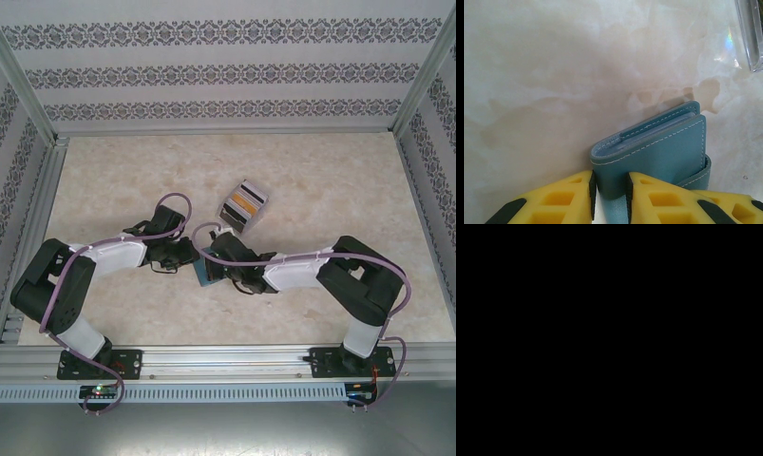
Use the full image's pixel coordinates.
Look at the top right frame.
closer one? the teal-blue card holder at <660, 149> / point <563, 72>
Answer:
point <563, 72>
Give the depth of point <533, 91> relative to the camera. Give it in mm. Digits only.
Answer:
77
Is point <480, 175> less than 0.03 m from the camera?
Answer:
No.
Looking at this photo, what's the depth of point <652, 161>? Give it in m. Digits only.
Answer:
0.100
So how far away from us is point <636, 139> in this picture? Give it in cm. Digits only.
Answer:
10.1
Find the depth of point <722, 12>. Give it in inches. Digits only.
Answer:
4.7
